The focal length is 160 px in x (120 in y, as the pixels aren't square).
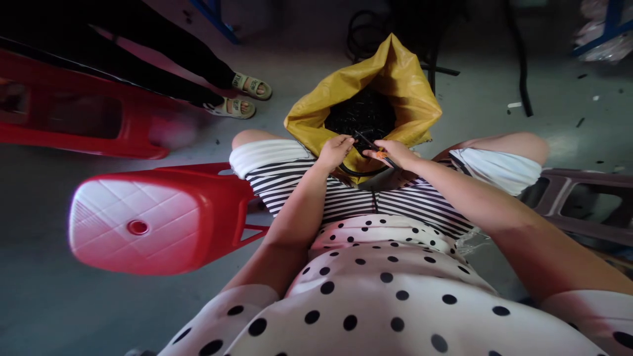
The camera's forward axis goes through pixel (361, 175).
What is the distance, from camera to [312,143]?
0.458 m

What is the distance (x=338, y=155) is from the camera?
35.0cm

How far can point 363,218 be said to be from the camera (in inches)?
12.07

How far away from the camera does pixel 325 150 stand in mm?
355

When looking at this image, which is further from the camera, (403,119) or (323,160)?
(403,119)

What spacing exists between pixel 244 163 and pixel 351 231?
30.5cm

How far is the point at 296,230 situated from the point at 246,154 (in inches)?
9.47

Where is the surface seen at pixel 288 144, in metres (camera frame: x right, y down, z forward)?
(-0.173, -0.099, 0.371)

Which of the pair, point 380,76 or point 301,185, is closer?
point 301,185

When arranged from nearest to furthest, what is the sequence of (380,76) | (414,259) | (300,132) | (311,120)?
1. (414,259)
2. (300,132)
3. (311,120)
4. (380,76)

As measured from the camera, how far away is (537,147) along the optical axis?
0.997 ft

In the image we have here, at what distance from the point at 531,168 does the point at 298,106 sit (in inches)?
22.07

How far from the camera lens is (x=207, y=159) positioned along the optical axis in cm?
80.7

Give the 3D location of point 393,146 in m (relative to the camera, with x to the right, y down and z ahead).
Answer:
(0.070, -0.087, 0.347)

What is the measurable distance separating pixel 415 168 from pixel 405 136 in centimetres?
17.9

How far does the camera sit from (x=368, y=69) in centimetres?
46.9

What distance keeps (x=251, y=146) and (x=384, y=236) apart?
36.8 centimetres

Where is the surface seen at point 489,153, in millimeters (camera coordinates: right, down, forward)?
(249, -57, 304)

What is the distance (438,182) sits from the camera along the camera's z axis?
306 mm

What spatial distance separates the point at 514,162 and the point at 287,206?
44.3 centimetres

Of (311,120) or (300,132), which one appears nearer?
(300,132)

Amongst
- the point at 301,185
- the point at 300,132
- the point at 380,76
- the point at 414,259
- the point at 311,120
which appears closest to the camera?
the point at 414,259

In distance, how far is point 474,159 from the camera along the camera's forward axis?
0.316 m
